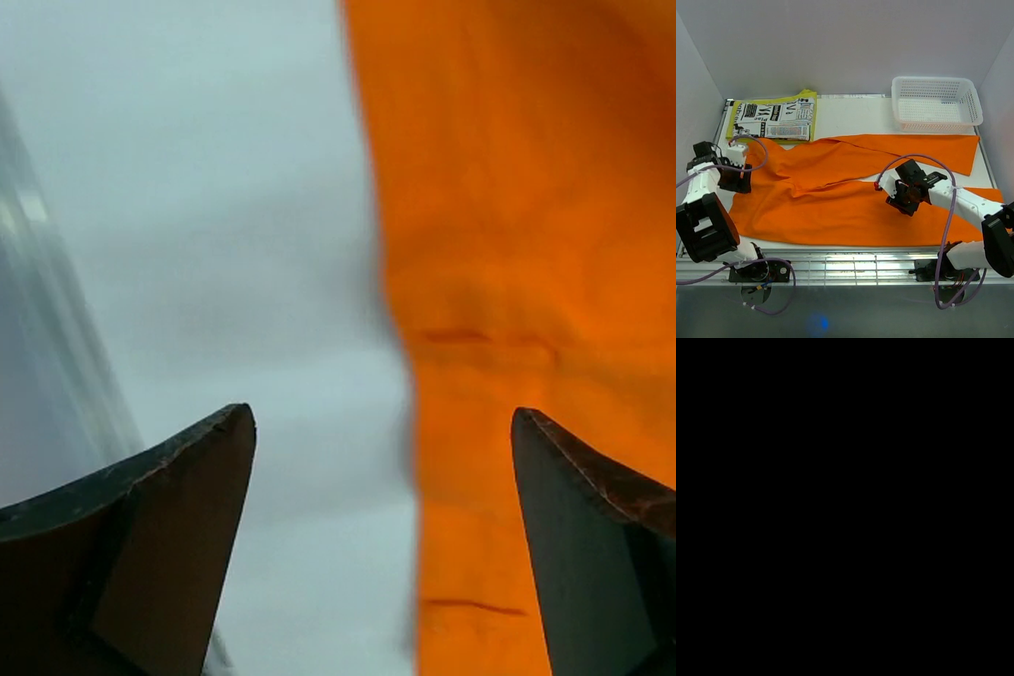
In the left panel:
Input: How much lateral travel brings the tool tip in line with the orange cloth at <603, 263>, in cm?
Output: 8 cm to the right, more or less.
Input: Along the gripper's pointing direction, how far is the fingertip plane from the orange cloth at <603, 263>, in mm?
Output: Looks like 86 mm.
